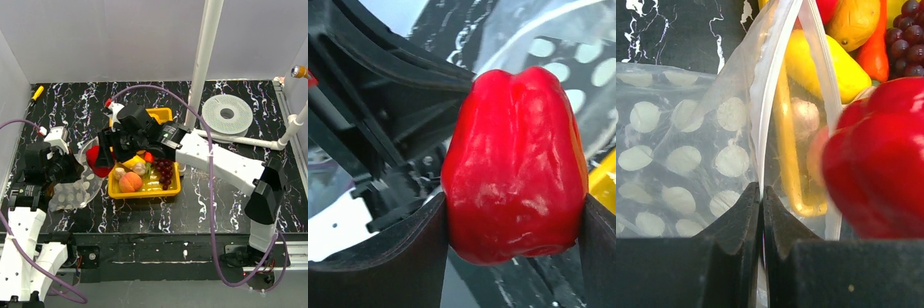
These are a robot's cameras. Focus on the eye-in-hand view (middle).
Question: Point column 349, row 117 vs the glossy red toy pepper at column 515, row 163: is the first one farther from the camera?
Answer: Yep.

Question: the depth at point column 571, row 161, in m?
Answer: 0.117 m.

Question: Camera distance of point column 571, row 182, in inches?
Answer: 4.5 in.

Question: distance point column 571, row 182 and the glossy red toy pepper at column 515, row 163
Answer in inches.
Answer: 0.9 in.

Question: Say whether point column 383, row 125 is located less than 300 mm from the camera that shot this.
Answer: Yep.

